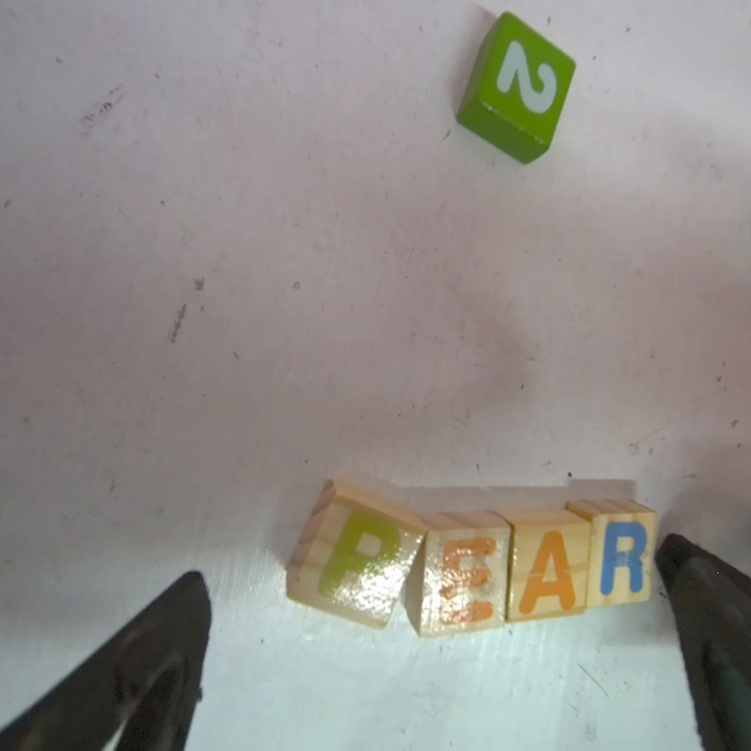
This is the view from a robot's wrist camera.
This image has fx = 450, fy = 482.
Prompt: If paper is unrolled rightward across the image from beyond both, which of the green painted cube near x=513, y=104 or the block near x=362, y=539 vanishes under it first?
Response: the block

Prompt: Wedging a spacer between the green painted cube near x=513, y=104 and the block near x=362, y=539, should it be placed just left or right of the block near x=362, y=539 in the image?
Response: right

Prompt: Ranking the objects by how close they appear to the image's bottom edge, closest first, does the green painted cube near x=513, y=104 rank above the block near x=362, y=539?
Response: no

